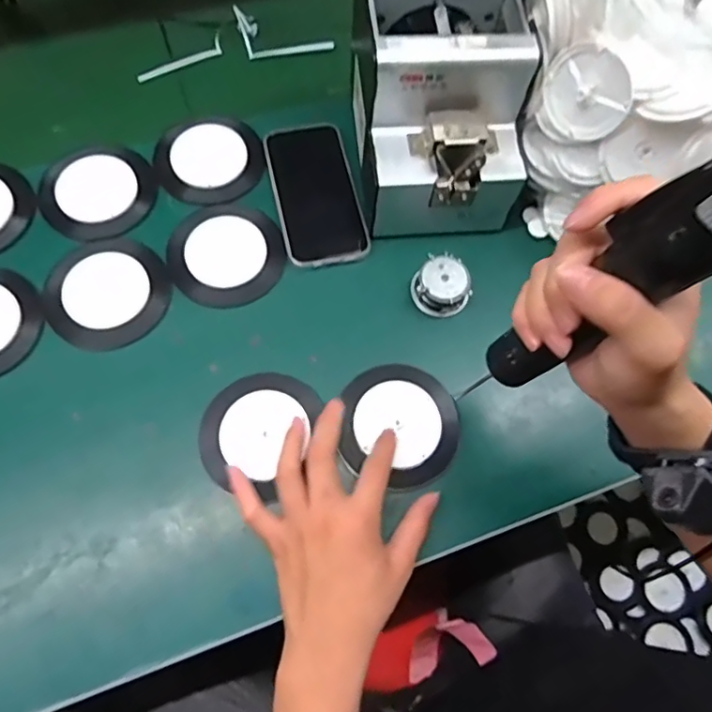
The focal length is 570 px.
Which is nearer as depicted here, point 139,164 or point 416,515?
point 416,515

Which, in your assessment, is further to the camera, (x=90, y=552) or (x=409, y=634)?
(x=409, y=634)

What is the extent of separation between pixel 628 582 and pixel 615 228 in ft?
3.23

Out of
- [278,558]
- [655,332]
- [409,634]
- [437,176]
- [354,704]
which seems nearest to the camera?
[655,332]

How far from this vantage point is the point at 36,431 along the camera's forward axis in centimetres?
44.5

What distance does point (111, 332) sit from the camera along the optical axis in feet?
1.55

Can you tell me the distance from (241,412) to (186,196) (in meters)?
0.22

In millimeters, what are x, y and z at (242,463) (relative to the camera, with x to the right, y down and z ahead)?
(-86, 82, 433)

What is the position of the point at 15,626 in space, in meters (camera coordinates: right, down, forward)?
(-0.232, 0.184, 0.391)

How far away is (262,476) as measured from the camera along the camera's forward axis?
427 millimetres

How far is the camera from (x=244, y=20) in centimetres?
58.9

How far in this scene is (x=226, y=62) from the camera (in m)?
0.60

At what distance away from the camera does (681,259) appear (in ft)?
0.78

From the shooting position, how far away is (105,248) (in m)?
0.48

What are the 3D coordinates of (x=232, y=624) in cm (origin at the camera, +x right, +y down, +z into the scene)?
(-8.6, 18.7, 39.8)

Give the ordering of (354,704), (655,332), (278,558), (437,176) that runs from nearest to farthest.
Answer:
(655,332) → (354,704) → (278,558) → (437,176)

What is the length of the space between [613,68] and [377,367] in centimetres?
27.6

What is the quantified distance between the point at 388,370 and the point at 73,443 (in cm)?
25.3

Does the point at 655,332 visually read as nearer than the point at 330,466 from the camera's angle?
Yes

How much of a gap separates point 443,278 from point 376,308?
2.45 inches

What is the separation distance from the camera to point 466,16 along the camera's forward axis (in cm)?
46.9

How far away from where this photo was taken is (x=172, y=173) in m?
0.53

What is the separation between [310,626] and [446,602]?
0.34m
